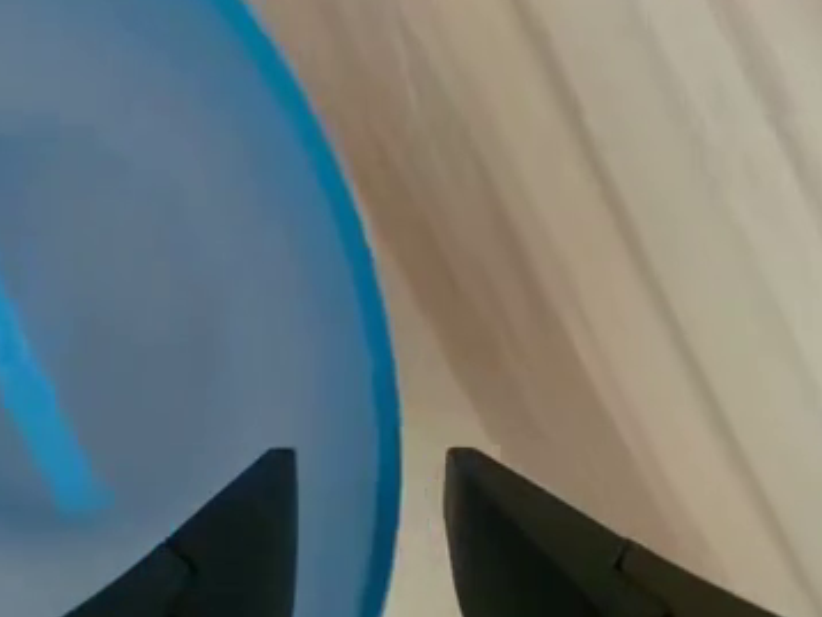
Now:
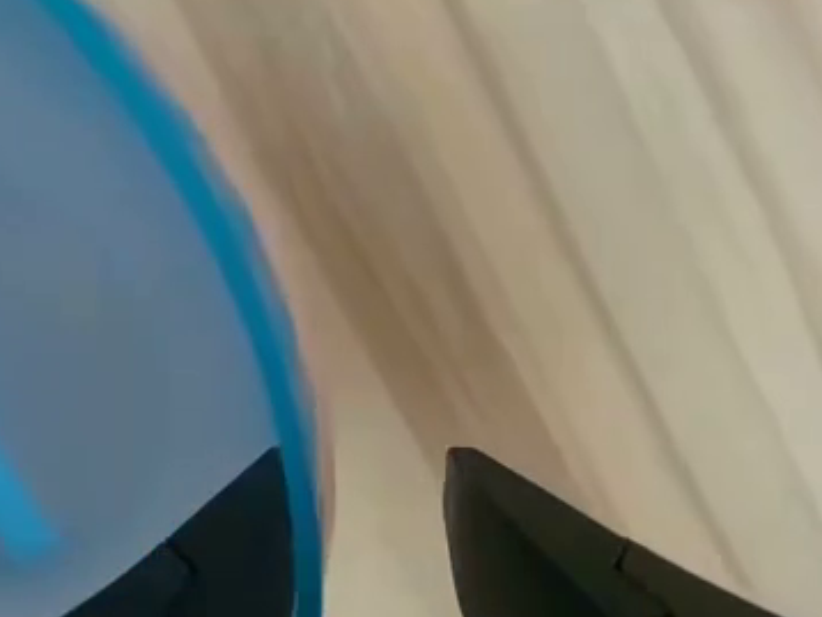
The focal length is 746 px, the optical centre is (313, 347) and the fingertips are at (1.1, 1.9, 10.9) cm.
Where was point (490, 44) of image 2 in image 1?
[553, 40]
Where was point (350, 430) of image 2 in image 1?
[417, 413]
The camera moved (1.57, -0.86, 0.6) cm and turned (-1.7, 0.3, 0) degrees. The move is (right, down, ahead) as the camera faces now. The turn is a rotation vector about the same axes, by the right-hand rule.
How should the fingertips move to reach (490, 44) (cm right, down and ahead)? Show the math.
Match in image 1: (553, 40)
Lens distortion: small
With the camera's turn undone = (553, 40) rotated by (1.7, -0.3, 0) degrees = (552, 14)
Parallax in x = 552 - 490 = 62 px
Pixels from centre = 552 - 313 = 239 px
Depth = (focal length * move right - pixels from centre * move ahead) / parallax = (746 * 1.57 - 239 * 0.6) / 62 = (1171.22 - 143.4) / 62 = 1027.82 / 62 = 16.6 cm
Right of the camera = (x - centre x) * depth / focal length = (490 - 313) * 16.6 / 746 = 3.9 cm
Down from the camera = (y - centre y) * depth / focal length = (44 - 347) * 16.6 / 746 = -6.7 cm
From the fingertips = (right, down, depth) - fingertips = (3.9, -6.7, 16.6) - (1.1, 1.9, 10.9) = (2.8, -8.6, 5.7) cm
Between the fingers? no
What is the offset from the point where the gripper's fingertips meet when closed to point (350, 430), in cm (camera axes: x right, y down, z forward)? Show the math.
Match in image 1: (417, 413)
Lens distortion: small
With the camera's turn undone = (417, 413) rotated by (1.7, -0.3, 0) degrees = (413, 391)
Parallax in x = 413 - 350 = 63 px
Pixels from centre = 413 - 313 = 100 px
Depth = (focal length * move right - pixels from centre * move ahead) / parallax = (746 * 1.57 - 100 * 0.6) / 63 = (1171.22 - 60) / 63 = 1111.22 / 63 = 17.6 cm
Right of the camera = (x - centre x) * depth / focal length = (350 - 313) * 17.6 / 746 = 0.9 cm
Down from the camera = (y - centre y) * depth / focal length = (430 - 347) * 17.6 / 746 = 2.0 cm
From the fingertips = (right, down, depth) - fingertips = (0.9, 2.0, 17.6) - (1.1, 1.9, 10.9) = (-0.2, 0.1, 6.7) cm
Between the fingers? no
